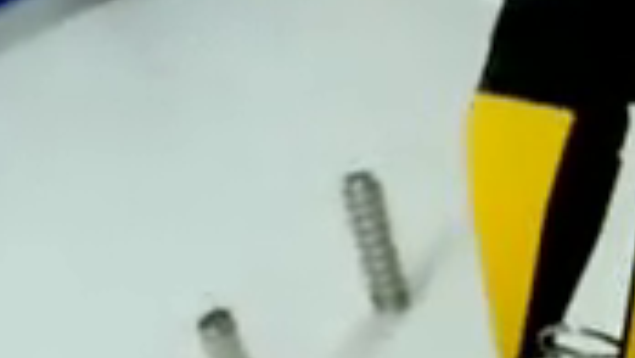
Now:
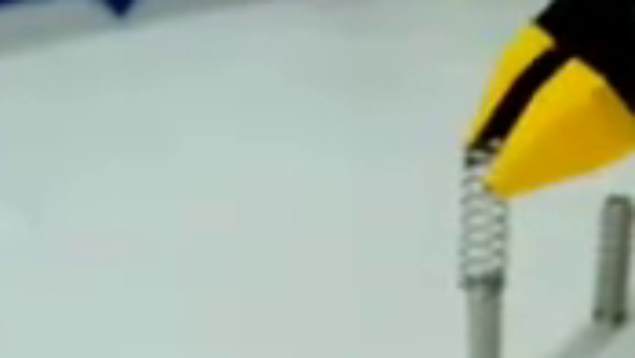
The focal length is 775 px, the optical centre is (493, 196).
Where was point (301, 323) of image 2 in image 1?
out of view
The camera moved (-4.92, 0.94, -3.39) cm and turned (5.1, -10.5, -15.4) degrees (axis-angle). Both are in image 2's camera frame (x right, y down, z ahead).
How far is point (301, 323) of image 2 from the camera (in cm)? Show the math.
Match in image 1: out of view, so can't triangulate
Depth by eye ≈ 33.8 cm
